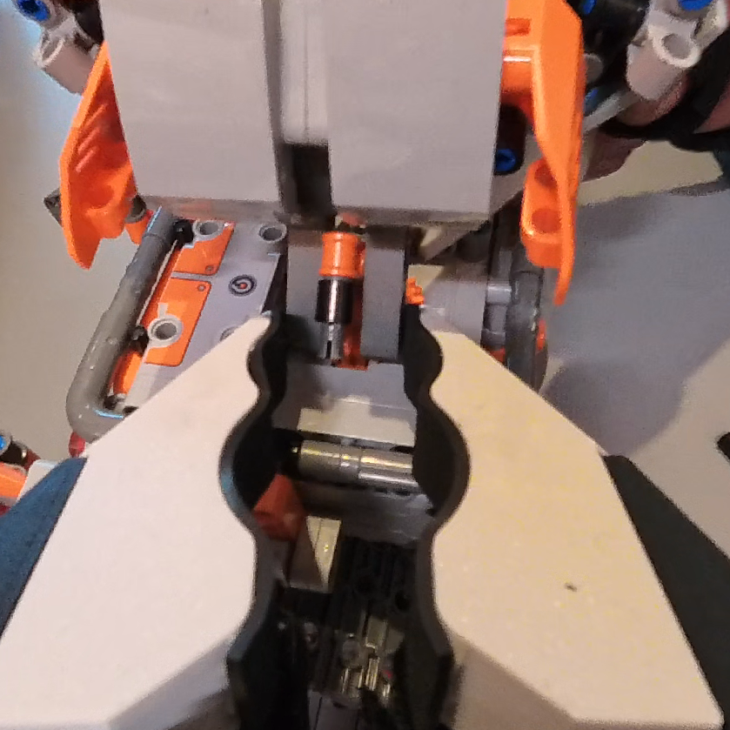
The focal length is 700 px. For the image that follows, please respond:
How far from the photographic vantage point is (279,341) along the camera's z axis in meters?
0.125

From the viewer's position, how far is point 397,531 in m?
0.137

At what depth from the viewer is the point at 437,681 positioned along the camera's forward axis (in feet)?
0.235

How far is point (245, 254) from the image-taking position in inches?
6.40

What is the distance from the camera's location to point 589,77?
0.144 metres

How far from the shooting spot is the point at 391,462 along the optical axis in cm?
12.8

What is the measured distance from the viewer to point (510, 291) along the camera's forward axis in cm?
15.0

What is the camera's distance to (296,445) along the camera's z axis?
0.132 m

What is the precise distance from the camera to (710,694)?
0.065 m
